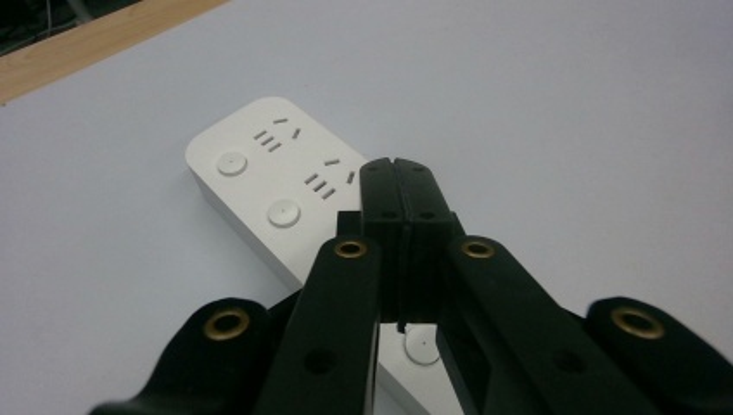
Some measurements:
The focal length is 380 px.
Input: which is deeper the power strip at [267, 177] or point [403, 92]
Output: It's point [403, 92].
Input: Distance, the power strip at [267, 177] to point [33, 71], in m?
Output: About 0.276 m apart.
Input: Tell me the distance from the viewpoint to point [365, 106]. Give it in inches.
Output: Roughly 10.3 in.
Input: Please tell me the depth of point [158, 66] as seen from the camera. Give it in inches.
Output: Around 11.2 in.
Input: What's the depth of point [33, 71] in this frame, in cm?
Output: Roughly 30.9 cm from the viewpoint.
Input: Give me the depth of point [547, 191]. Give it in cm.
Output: Point [547, 191] sits about 22.1 cm away.
